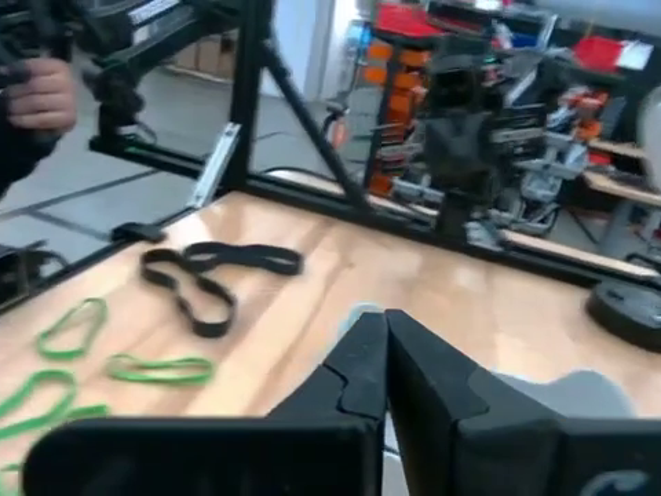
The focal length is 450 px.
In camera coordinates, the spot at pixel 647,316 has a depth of 544 mm.
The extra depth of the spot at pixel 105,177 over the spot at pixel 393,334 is 2810 mm.
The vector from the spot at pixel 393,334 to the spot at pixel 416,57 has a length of 2592 mm.
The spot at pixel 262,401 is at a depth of 338 mm.
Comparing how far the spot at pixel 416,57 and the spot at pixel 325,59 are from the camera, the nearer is the spot at pixel 416,57.
